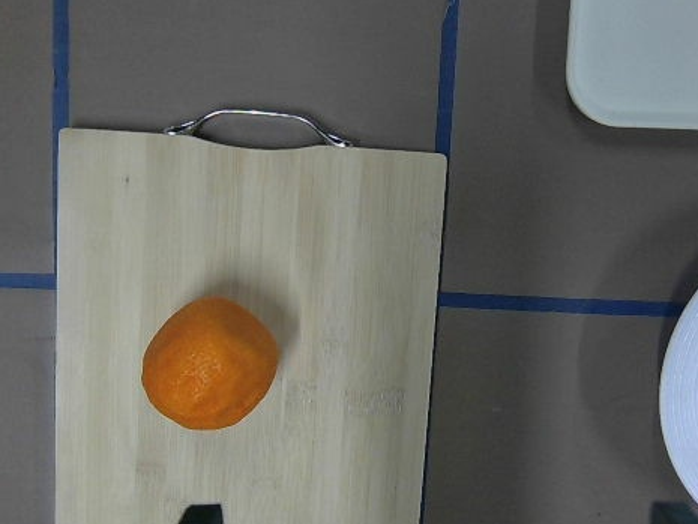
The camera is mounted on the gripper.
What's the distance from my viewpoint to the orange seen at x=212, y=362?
The camera is 38.9 cm from the orange seen at x=212, y=362.
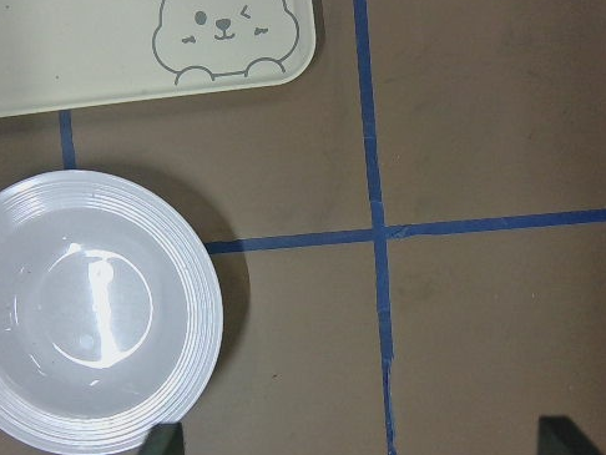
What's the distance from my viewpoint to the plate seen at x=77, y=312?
The camera is 48.3 cm from the plate seen at x=77, y=312.
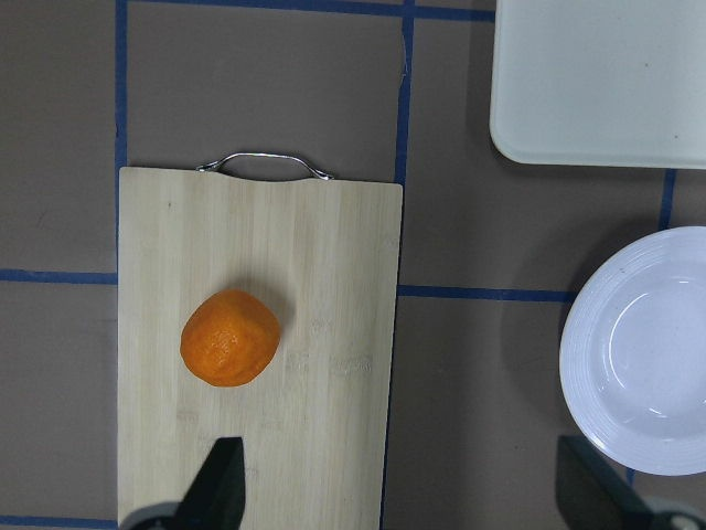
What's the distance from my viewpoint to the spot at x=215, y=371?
The camera is 39.3 cm from the spot at x=215, y=371.
